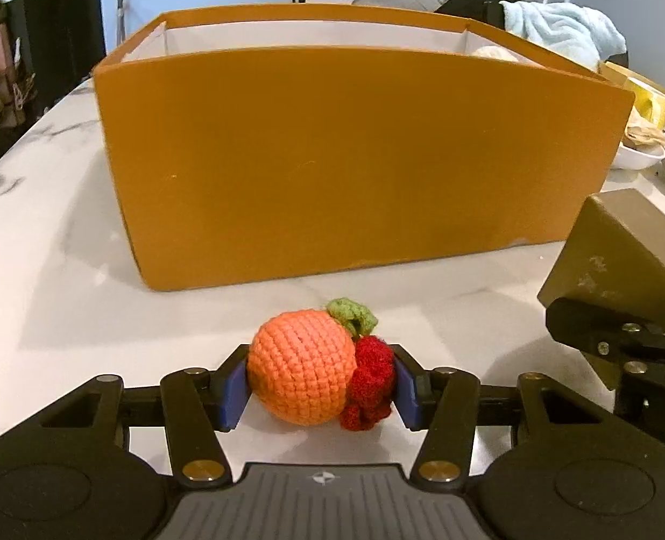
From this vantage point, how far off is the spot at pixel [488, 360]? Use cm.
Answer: 18.1 cm
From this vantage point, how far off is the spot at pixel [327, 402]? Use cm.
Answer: 12.3 cm
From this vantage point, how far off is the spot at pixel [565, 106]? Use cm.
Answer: 17.6 cm
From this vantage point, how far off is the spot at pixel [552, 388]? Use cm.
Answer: 8.6 cm
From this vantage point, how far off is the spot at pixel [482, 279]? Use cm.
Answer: 22.2 cm
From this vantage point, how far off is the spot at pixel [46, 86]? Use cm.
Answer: 211.5 cm
